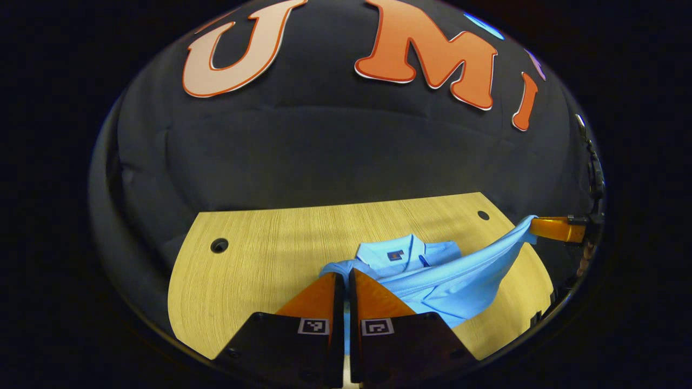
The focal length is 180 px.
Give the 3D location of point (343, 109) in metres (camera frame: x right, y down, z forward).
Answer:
(-0.004, -0.193, 0.284)

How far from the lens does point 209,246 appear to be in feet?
1.119

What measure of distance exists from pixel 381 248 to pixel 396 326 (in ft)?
1.105

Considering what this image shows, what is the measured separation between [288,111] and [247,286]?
0.408 m

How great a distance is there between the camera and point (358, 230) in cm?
43.9

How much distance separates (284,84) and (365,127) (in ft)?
0.618

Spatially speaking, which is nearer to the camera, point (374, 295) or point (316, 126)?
point (374, 295)

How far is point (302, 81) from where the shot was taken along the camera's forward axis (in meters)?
0.235

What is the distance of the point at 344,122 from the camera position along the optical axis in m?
0.306

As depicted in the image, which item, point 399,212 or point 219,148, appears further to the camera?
point 399,212

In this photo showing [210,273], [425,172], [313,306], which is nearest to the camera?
[313,306]

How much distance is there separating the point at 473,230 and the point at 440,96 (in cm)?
44.6

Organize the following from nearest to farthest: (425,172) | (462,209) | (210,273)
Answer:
(210,273) → (425,172) → (462,209)

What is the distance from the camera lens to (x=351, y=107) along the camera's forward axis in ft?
0.925

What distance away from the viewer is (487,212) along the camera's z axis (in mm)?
505

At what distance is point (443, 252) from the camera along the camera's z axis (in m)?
0.356

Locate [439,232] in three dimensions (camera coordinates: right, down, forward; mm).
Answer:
(265, 104, 432)

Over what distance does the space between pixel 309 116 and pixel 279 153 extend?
4.50 inches

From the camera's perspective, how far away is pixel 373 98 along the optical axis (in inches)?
10.58

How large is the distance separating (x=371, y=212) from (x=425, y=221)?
167mm

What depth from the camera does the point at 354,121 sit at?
30.5cm

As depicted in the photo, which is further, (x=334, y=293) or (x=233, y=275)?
(x=233, y=275)

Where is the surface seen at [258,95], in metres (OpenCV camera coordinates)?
(-0.167, -0.225, 0.242)
